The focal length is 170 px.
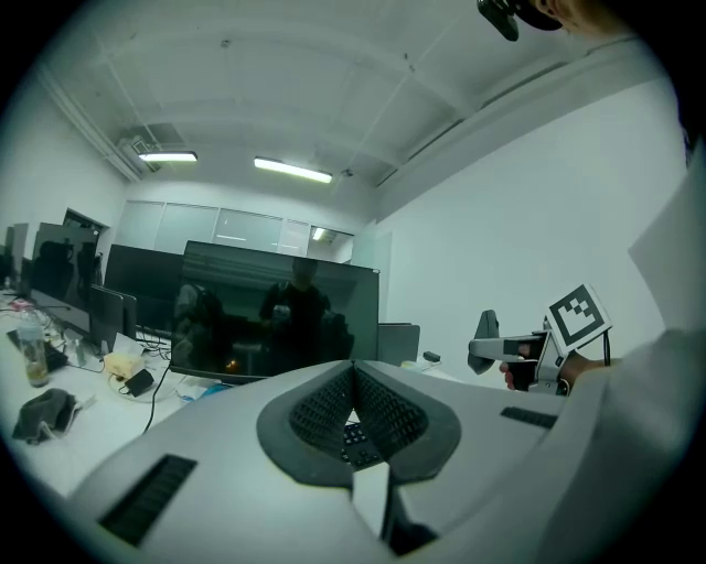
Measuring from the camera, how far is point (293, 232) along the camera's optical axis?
11.024ft

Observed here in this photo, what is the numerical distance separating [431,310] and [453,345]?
0.487 m

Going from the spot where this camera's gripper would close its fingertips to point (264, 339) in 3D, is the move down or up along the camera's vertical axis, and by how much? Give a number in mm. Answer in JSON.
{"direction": "down", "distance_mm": 121}

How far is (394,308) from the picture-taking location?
2.471 m

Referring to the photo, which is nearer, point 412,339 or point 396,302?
point 412,339

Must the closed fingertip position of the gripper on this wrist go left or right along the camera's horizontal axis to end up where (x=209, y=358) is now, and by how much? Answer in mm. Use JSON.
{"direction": "left", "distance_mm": 430}

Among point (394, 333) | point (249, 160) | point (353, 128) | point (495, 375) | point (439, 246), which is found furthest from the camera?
point (249, 160)

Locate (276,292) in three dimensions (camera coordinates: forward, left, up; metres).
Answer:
(0.479, 0.235, -0.034)

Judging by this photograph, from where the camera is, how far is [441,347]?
163.2 centimetres

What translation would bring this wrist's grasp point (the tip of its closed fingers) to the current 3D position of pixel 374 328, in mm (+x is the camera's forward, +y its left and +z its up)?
(472, -67, -118)

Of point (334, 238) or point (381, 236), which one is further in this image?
point (334, 238)

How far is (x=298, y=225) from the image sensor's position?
340.0cm

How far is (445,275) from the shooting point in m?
1.762

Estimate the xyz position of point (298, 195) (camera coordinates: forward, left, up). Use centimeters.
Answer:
(341.7, 124.5, 194.0)

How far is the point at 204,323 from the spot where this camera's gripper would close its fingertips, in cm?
52.5

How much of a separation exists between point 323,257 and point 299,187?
5.654 ft

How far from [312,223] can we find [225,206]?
6.303 ft

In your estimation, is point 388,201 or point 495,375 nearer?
point 495,375

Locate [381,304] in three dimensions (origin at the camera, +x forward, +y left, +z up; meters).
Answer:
(2.792, -0.468, -0.400)

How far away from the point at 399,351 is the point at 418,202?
238.4 cm

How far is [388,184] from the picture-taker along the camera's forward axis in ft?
12.610

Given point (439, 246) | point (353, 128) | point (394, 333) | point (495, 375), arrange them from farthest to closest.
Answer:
point (353, 128)
point (439, 246)
point (495, 375)
point (394, 333)

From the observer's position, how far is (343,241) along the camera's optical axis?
3991 millimetres

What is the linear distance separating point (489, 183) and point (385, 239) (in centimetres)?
191.2

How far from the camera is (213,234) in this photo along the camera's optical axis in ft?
8.891

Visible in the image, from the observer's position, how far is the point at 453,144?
207.6 cm

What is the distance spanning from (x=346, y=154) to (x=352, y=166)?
49.1cm
